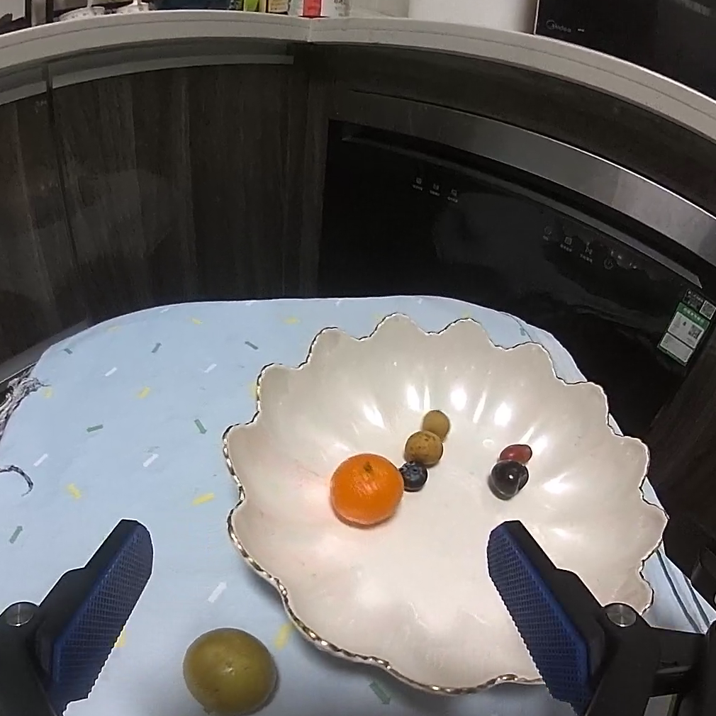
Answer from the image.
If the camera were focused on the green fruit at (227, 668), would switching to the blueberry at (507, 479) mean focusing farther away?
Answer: Yes.
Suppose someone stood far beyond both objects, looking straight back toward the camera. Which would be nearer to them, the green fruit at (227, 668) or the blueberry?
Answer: The blueberry.
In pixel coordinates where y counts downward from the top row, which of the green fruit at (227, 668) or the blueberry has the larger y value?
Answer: The green fruit.
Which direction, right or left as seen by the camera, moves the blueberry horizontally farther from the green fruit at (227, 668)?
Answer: Right.
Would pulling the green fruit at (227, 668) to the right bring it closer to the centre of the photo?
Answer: Yes.
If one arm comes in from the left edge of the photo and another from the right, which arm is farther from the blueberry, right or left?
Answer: Left.
